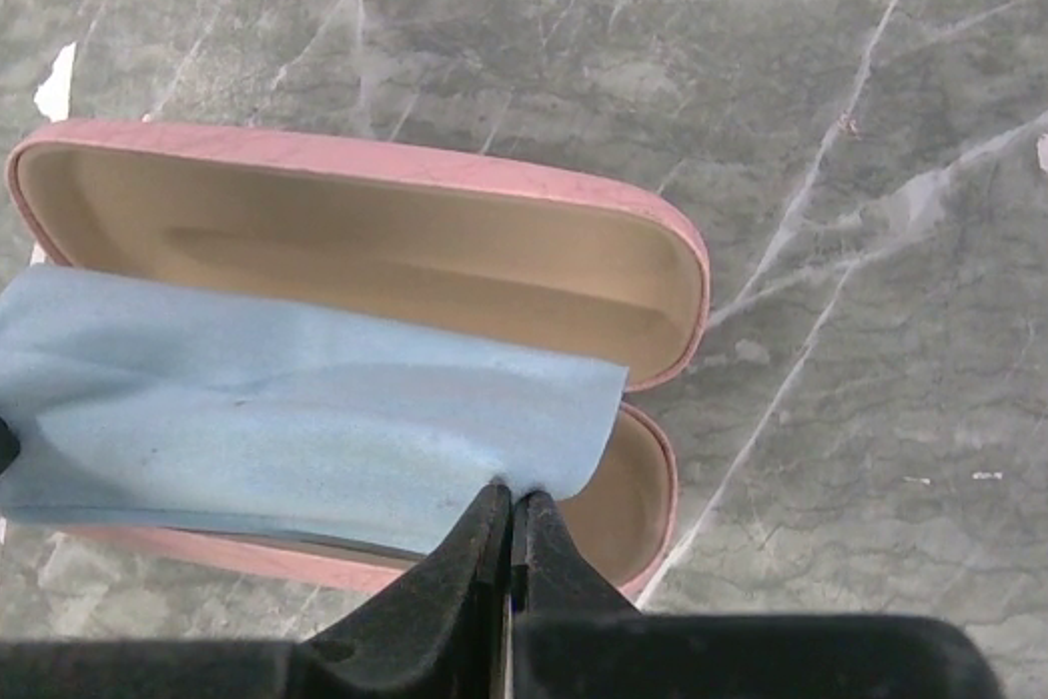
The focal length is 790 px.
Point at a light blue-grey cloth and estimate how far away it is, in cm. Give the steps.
Location: (165, 405)
Endpoints: (269, 535), (304, 305)
Size in the image = sqrt((304 - 269)**2 + (535 - 305)**2) = 233 px
Real size ~ 4.8 cm
Depth = focal length * real size / size in the image = 790 * 4.8 / 233 = 16.3 cm
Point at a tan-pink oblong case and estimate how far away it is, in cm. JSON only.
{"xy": [499, 249], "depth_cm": 17.4}
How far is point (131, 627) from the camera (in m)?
0.228
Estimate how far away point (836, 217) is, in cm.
19.8
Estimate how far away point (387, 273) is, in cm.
18.8
